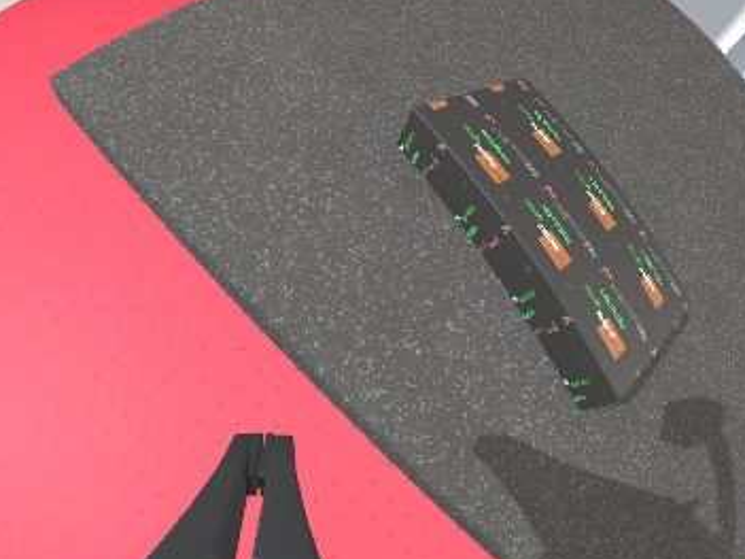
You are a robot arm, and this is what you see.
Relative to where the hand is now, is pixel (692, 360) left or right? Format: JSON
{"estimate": "right"}
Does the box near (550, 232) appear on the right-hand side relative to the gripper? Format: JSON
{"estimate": true}
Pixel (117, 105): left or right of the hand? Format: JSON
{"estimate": "left"}
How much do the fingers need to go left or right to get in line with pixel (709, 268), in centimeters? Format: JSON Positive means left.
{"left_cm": -36.3}
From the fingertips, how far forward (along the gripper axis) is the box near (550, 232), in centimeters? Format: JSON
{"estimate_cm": 12.5}
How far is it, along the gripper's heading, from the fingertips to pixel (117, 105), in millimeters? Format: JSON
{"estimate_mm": 181}
